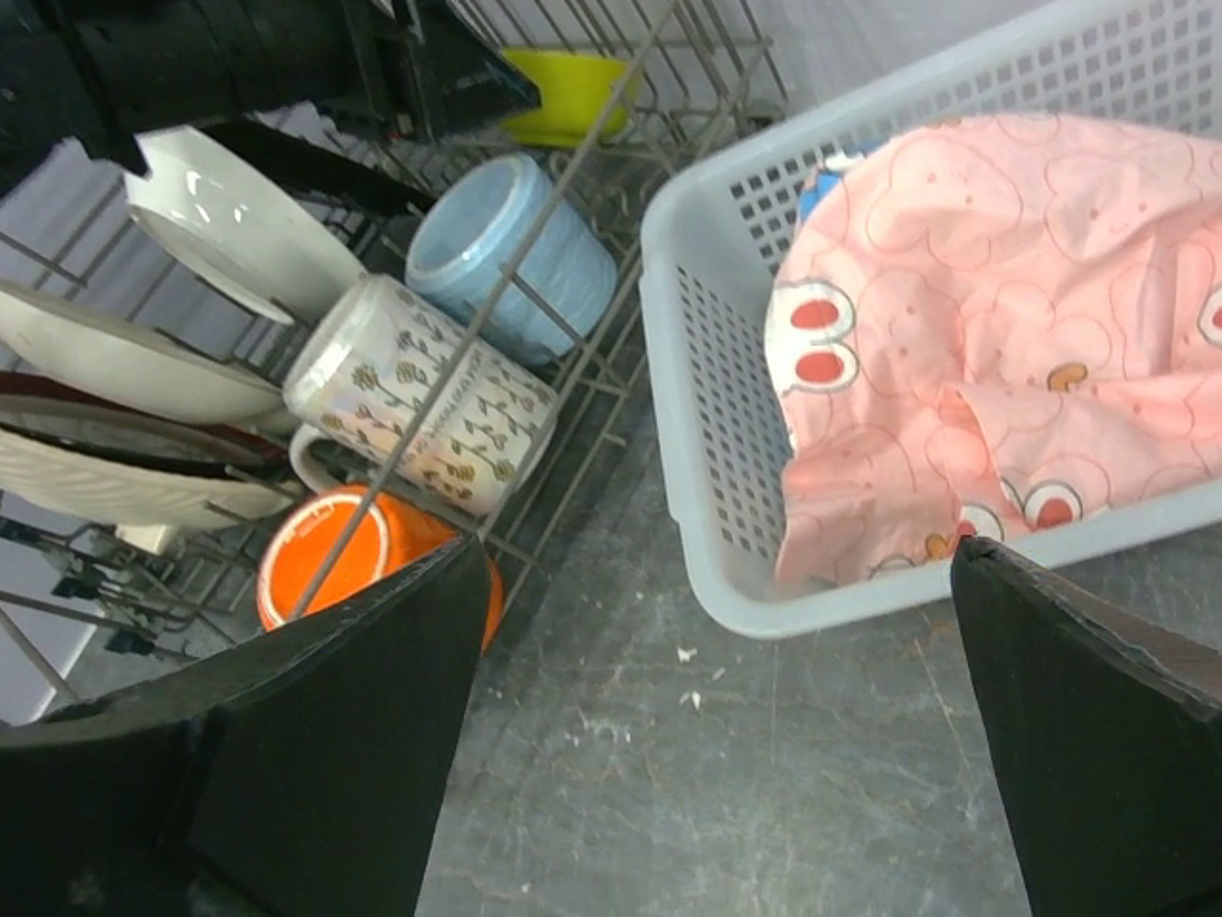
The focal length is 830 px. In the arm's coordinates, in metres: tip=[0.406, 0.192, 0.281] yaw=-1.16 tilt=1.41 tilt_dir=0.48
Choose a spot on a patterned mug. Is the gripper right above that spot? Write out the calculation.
Patterned mug: pixel (379, 348)
Spot straight below the gripper: (945, 774)
Offset right in the image ≈ -0.223 m
Offset up in the image ≈ 0.183 m
Image right, in the arm's axes = (cos(yaw), sin(yaw)) = (cos(-1.16), sin(-1.16)) = (0.399, -0.917)
Image up, in the arm's axes = (-sin(yaw), cos(yaw)) = (0.917, 0.399)
Move = offset right × image right + offset up × image up = -0.223 × (0.399, -0.917) + 0.183 × (0.917, 0.399) = (0.079, 0.278) m
Goal = tip + move = (0.406, 0.192) + (0.079, 0.278) = (0.485, 0.470) m
Distance to move = √(0.079² + 0.278²) = 0.289 m
Lined up (within 0.02 m)? 0.289 ≥ 0.02, so no
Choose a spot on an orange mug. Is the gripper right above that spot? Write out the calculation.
Orange mug: pixel (401, 533)
Spot straight below the gripper: (945, 774)
Offset right in the image ≈ -0.219 m
Offset up in the image ≈ 0.100 m
Image right, in the arm's axes = (cos(yaw), sin(yaw)) = (cos(-1.16), sin(-1.16)) = (0.399, -0.917)
Image up, in the arm's axes = (-sin(yaw), cos(yaw)) = (0.917, 0.399)
Move = offset right × image right + offset up × image up = -0.219 × (0.399, -0.917) + 0.100 × (0.917, 0.399) = (0.004, 0.241) m
Goal = tip + move = (0.406, 0.192) + (0.004, 0.241) = (0.410, 0.433) m
Distance to move = √(0.004² + 0.241²) = 0.241 m
Lined up (within 0.02 m)? 0.241 ≥ 0.02, so no
